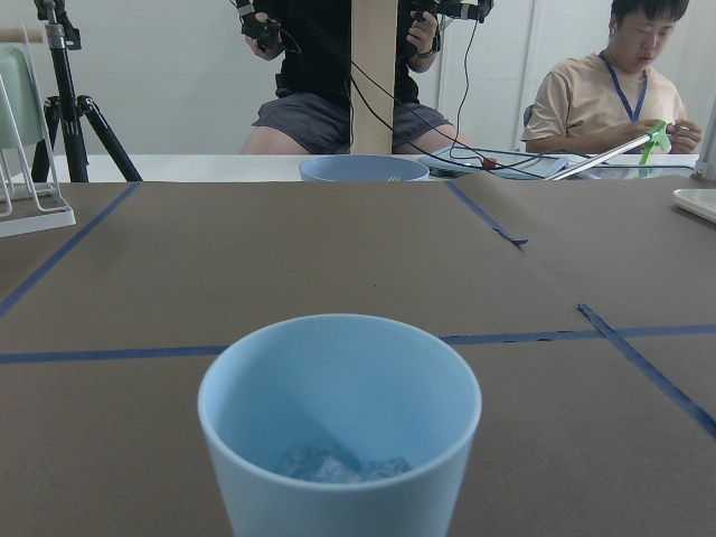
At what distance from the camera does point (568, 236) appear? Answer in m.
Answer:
0.516 meters
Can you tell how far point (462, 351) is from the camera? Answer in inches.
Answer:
12.6 inches
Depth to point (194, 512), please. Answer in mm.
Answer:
208 millimeters
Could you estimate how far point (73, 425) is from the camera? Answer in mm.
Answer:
253 millimeters
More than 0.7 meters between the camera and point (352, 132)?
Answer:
yes
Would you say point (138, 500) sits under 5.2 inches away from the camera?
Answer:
no
